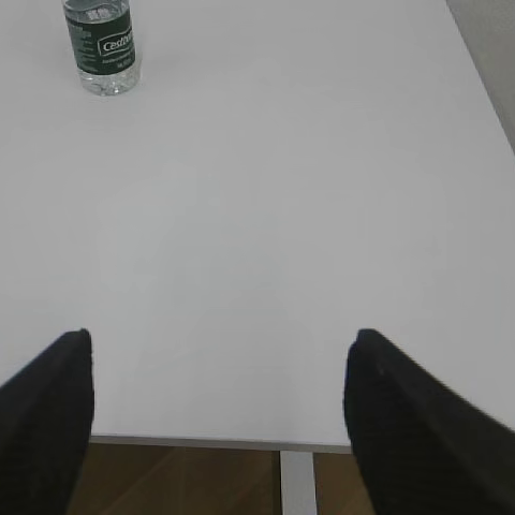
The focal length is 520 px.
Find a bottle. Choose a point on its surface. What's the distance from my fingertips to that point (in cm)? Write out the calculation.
Where the fingertips would meet: at (217, 348), depth ≈ 12.1 cm
Bottle: at (102, 46), depth ≈ 49.0 cm
Forward = object depth - fingertip depth = 49.0 - 12.1 = 36.9 cm
Right of the fingertips ≈ -11.0 cm
Down from the fingertips ≈ -20.3 cm
Straight-line distance = √(forward² + right² + down²) = √(36.9² + (-11.0)² + (-20.3)²) = 43.5 cm
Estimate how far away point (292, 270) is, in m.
0.405
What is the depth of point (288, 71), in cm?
56.7
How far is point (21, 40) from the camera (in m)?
0.589
